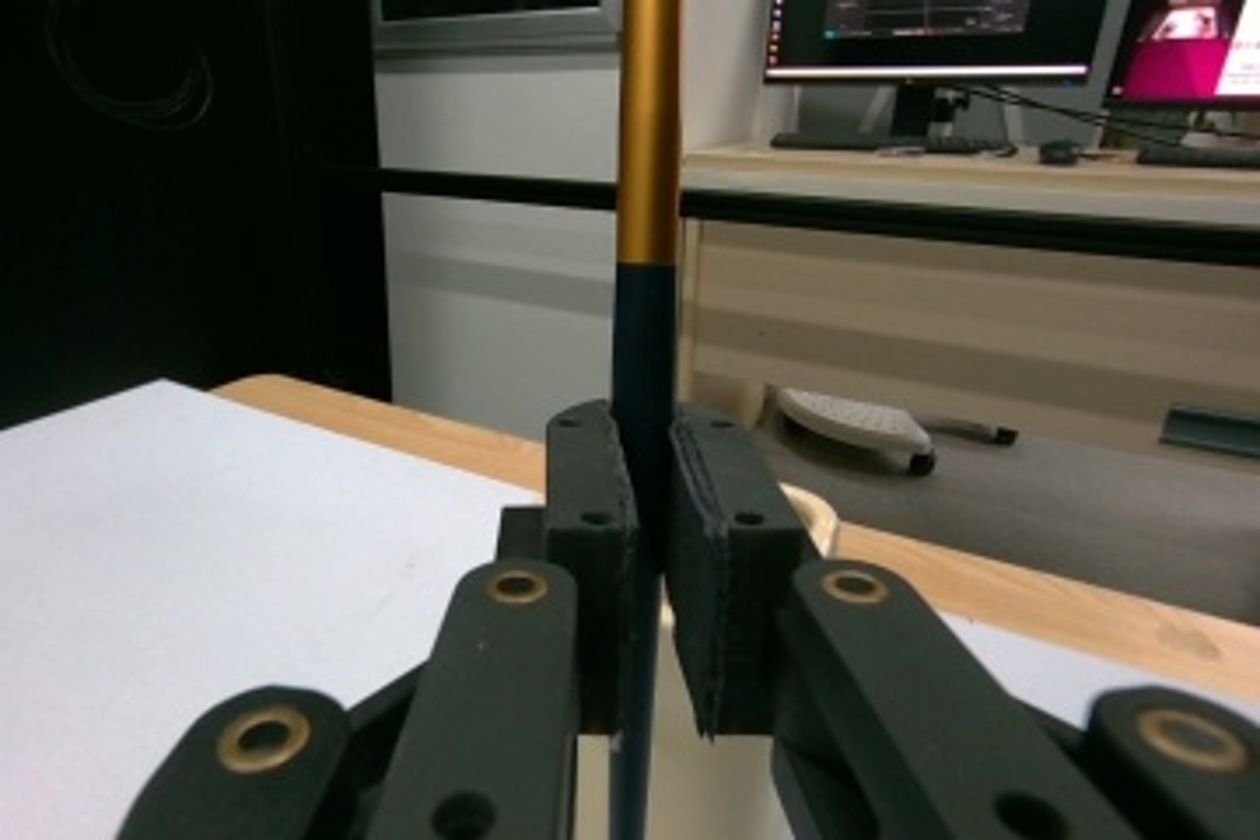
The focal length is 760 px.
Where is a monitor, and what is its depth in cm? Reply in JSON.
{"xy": [915, 43], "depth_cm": 149.0}
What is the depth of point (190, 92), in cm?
139.9
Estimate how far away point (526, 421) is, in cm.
176.9
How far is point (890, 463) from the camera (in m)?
1.920
